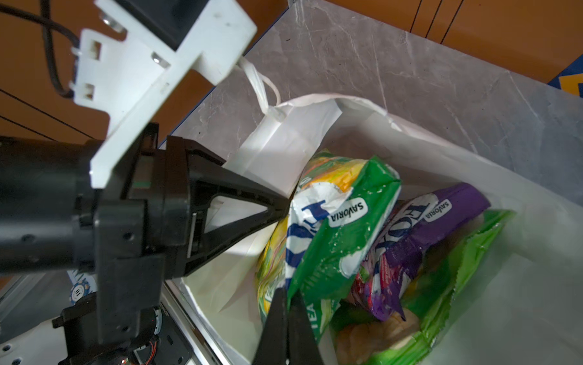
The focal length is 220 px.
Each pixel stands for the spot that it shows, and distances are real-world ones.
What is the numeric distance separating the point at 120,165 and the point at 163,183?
0.068ft

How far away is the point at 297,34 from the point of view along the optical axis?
0.553 metres

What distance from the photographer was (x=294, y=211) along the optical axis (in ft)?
0.326

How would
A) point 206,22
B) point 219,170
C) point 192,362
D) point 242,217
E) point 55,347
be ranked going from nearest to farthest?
point 206,22
point 219,170
point 242,217
point 55,347
point 192,362

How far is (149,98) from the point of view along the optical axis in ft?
0.280

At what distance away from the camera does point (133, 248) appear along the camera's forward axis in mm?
79

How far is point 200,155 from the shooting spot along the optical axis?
128mm

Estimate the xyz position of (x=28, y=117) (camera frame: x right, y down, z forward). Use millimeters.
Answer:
(-452, -105, 361)

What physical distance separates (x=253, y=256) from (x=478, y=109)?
1.606 ft

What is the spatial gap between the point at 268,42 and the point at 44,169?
1.919 ft

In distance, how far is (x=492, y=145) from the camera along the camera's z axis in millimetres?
392

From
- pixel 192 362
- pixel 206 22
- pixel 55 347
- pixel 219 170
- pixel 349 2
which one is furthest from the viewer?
pixel 349 2

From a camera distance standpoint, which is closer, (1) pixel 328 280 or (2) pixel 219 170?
(1) pixel 328 280

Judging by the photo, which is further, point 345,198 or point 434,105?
point 434,105

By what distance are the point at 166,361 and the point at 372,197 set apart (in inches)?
17.92

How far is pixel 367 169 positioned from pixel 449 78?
484 mm

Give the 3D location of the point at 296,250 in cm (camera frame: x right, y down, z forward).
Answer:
(0.2, 2.7, 9.4)

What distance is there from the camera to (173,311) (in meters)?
0.396

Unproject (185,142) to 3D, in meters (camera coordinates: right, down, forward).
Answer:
(-0.064, -0.023, 0.129)

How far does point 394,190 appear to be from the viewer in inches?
4.00

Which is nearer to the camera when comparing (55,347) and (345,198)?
(345,198)

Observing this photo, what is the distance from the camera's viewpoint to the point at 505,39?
1.356 ft

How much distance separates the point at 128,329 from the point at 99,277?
3.3 cm
